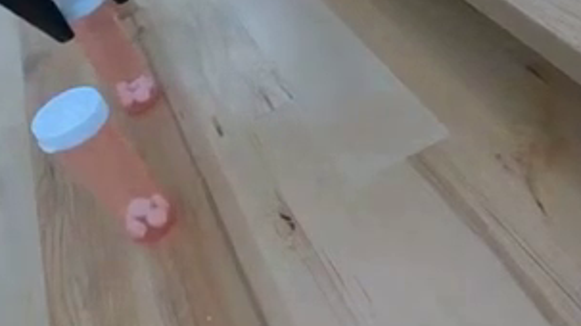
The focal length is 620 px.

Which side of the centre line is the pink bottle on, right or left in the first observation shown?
left
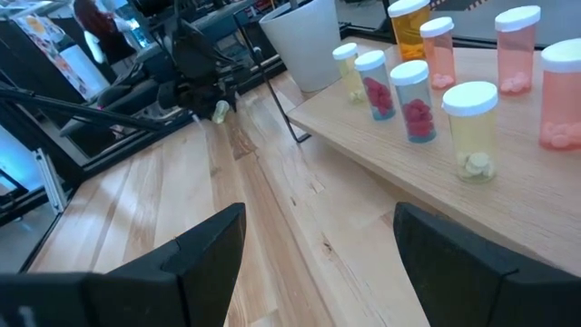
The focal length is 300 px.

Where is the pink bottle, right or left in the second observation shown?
right
